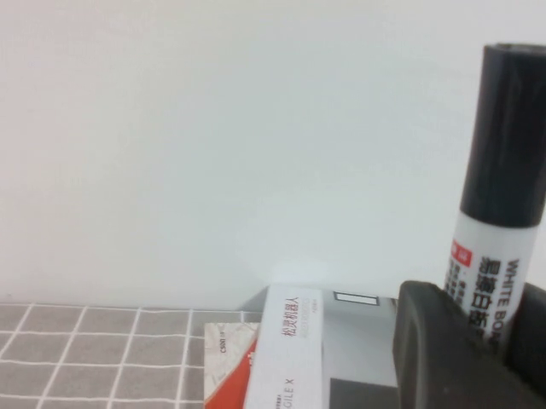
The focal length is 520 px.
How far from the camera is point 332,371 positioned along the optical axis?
405 mm

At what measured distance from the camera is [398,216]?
0.452 metres

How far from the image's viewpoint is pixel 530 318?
99 millimetres

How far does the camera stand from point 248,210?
446mm

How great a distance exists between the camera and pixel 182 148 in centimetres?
42.0

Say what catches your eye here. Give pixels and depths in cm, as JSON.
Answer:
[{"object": "pen", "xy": [500, 248], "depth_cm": 9.1}]

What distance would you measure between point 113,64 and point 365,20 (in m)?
0.189

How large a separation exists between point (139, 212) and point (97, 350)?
12.4cm

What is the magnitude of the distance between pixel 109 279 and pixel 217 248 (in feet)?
0.343

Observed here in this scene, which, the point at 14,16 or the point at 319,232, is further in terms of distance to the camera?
the point at 319,232

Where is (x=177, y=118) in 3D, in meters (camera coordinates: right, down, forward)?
(-0.072, -0.073, 0.409)

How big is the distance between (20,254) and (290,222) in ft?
0.789

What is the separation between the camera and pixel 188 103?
0.404m

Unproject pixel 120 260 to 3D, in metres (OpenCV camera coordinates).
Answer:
(-0.132, 0.044, 0.465)

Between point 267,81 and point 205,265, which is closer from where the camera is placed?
point 267,81

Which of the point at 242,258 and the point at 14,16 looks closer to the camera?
the point at 14,16

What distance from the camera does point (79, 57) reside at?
0.387m

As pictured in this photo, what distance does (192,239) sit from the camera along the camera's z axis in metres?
0.458
